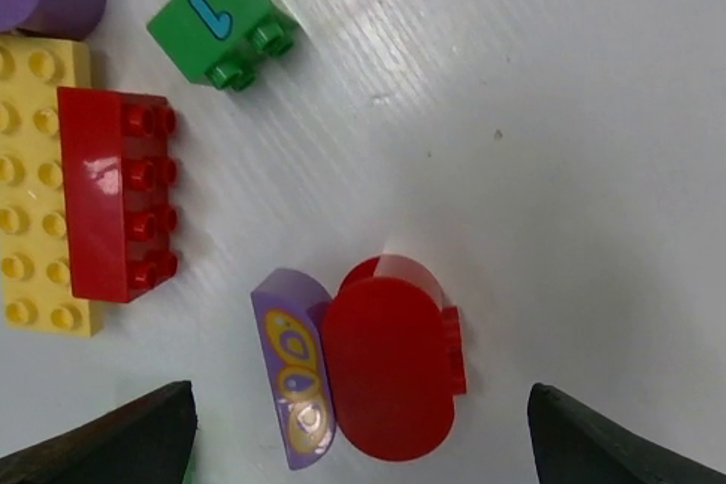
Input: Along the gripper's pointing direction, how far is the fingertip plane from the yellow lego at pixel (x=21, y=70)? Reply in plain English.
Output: The approach depth from the fingertips to the yellow lego at pixel (x=21, y=70) is about 0.088 m.
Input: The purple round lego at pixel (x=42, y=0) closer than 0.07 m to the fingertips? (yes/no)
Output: no
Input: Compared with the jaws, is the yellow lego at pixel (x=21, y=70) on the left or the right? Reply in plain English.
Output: To reach the yellow lego at pixel (x=21, y=70), the hand has to go left.
